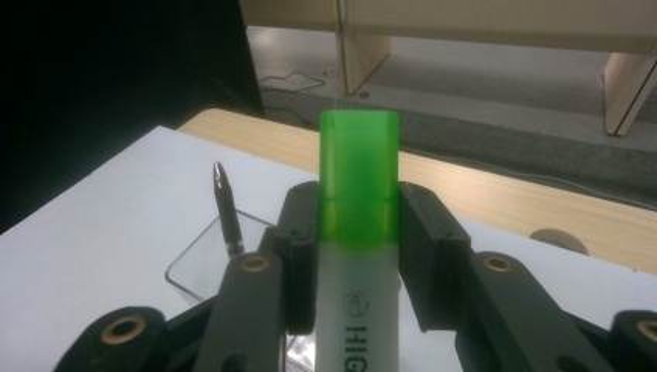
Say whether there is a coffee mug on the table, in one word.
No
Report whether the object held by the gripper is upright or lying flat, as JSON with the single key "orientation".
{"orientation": "upright"}
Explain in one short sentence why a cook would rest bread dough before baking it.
Resting lets the yeast make gas so the dough rises and the bread turns out lighter.
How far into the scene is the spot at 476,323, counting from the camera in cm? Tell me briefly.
6.3 centimeters or so.
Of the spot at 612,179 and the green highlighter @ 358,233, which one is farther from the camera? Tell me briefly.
That's the spot at 612,179.
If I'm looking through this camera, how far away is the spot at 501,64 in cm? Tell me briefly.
Somewhere near 190.6 centimeters.
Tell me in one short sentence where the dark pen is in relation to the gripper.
The dark pen is to the left of the gripper's jaws.
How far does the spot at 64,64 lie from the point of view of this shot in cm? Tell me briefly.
Somewhere near 86.7 centimeters.
